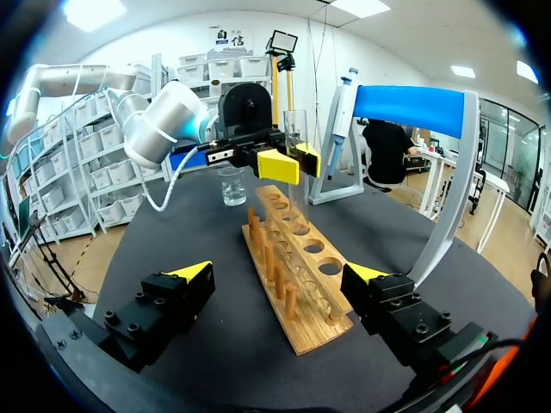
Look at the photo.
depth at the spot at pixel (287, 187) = 20.4 inches
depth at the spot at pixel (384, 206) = 15.2 inches
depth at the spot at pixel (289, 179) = 6.1 inches
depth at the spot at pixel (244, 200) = 17.4 inches
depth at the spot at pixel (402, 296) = 2.3 inches
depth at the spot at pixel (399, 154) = 49.6 inches
